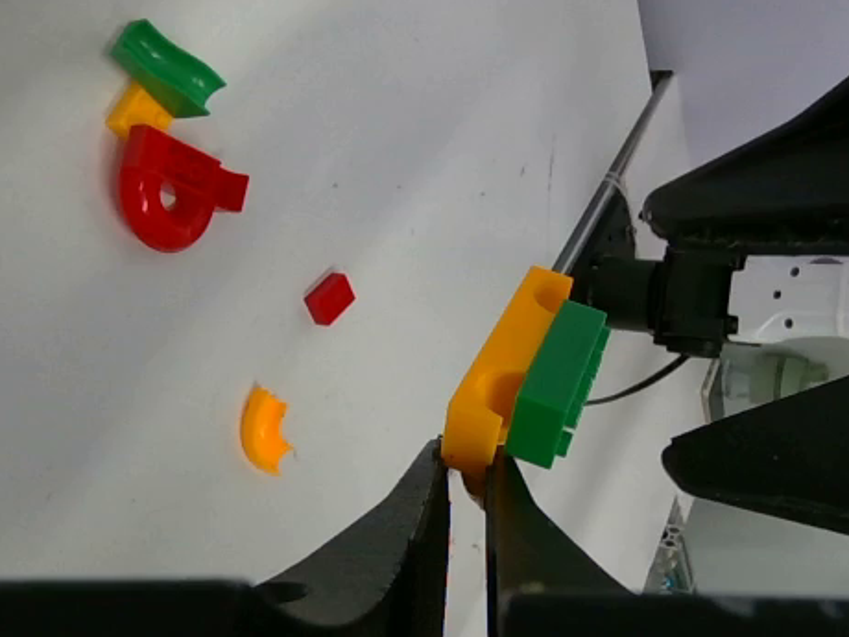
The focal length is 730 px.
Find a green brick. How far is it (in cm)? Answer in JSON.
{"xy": [560, 384], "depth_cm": 12.6}
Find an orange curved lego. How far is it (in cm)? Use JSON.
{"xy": [497, 384], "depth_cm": 12.7}
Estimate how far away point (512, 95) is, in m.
0.50
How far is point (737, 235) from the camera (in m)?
0.11
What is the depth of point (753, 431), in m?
0.15
